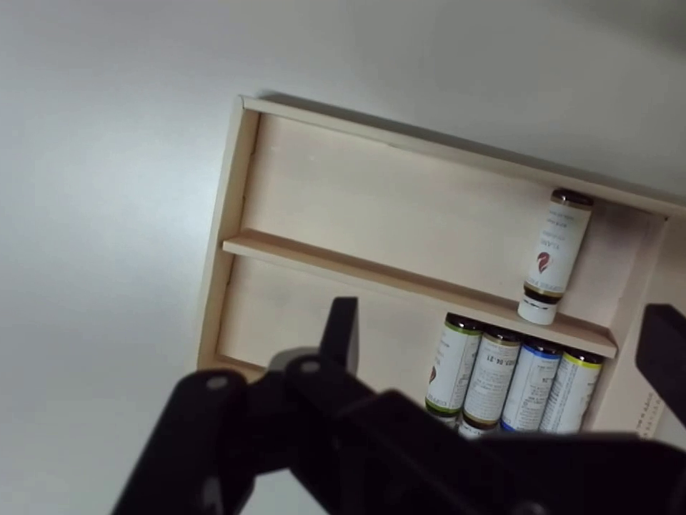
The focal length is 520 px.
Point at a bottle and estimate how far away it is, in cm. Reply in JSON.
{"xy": [570, 204], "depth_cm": 29.4}
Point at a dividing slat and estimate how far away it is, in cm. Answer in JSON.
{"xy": [278, 251], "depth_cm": 32.4}
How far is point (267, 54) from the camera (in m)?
0.31
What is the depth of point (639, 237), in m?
0.31
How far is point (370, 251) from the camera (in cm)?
33.2
